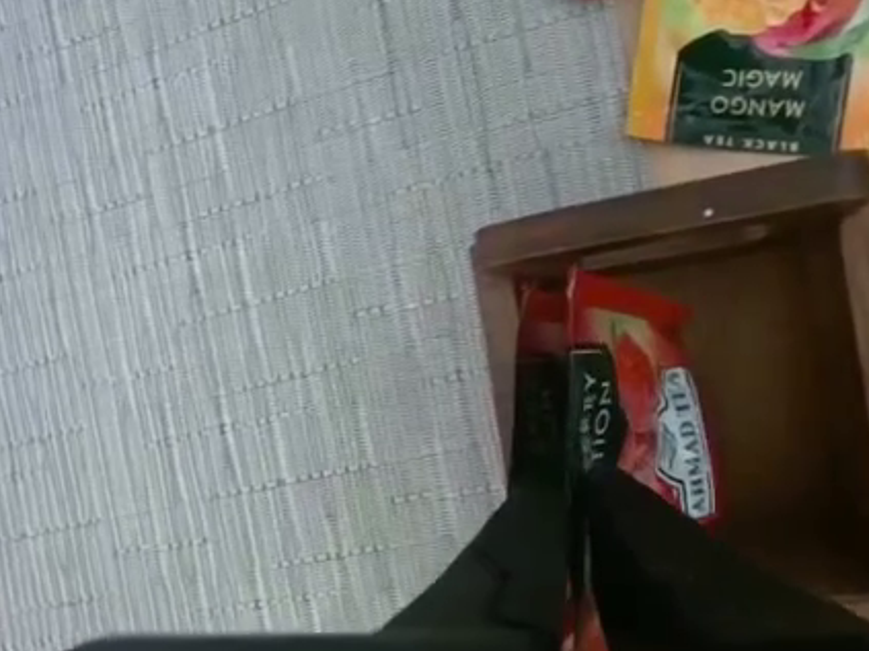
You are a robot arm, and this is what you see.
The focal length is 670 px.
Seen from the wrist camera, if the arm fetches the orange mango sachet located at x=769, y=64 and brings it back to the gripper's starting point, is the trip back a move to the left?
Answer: yes
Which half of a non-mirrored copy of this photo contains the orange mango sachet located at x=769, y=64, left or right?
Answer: right
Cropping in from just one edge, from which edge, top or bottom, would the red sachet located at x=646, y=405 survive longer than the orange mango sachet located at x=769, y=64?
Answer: top
